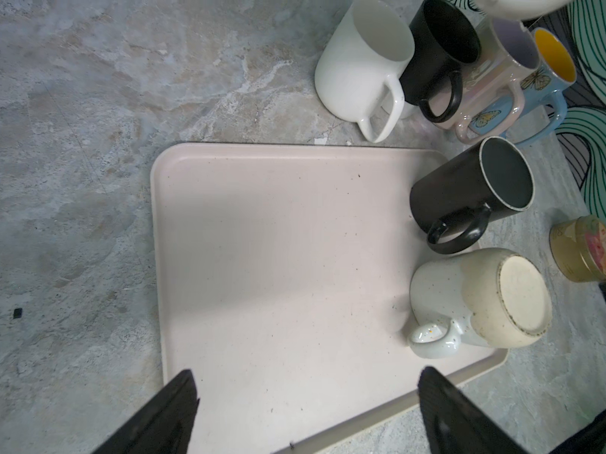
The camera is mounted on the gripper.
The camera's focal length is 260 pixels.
**Where would you grab the cream mug at (479, 294), its left or right side, to pull it in toward the middle of the image?**
left

**Are both of these false from the camera's view: 'the cream mug at (479, 294) is left of the gripper' and 'the gripper is right of the cream mug at (479, 294)'?**
yes

